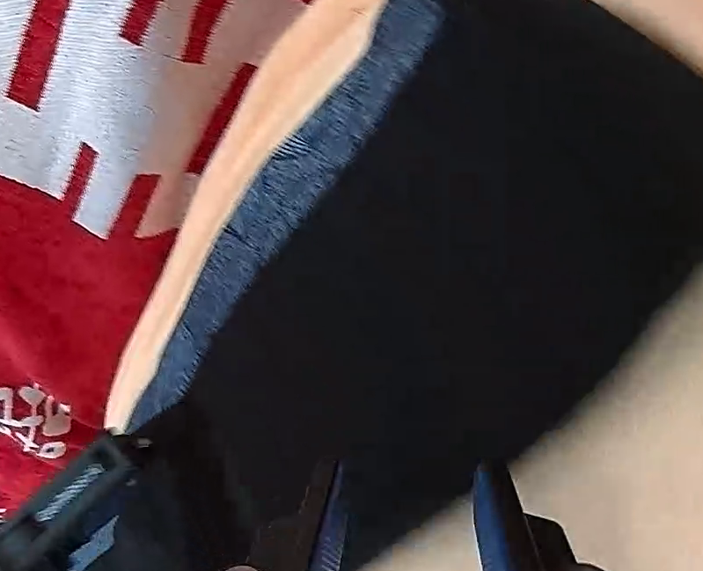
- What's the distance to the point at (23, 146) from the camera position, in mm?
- The depth is 251 millimetres.
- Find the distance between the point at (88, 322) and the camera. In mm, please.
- Roughly 377 millimetres.
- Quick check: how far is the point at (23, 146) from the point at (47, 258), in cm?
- I get 8.7 centimetres.
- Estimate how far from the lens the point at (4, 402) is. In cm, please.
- I'd say 41.8 centimetres.
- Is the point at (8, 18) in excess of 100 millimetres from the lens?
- Yes.
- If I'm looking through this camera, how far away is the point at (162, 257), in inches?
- Close to 14.2 inches.
